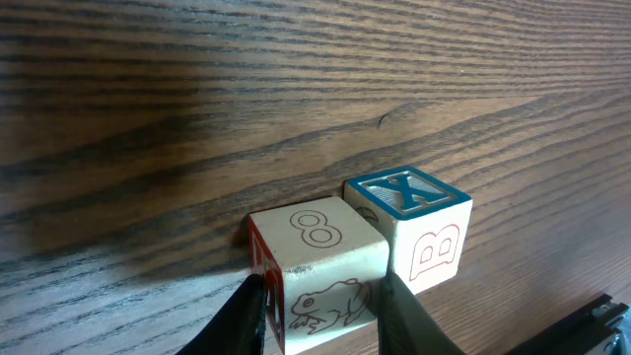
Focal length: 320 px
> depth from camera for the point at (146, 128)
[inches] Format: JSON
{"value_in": 3.0}
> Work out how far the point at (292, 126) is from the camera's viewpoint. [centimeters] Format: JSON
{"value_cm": 9.3}
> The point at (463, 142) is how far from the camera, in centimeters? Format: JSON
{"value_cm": 13.1}
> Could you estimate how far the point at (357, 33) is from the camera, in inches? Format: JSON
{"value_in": 3.6}
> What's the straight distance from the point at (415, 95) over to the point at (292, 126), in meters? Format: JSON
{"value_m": 0.046}
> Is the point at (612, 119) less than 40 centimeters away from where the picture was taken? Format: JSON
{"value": true}
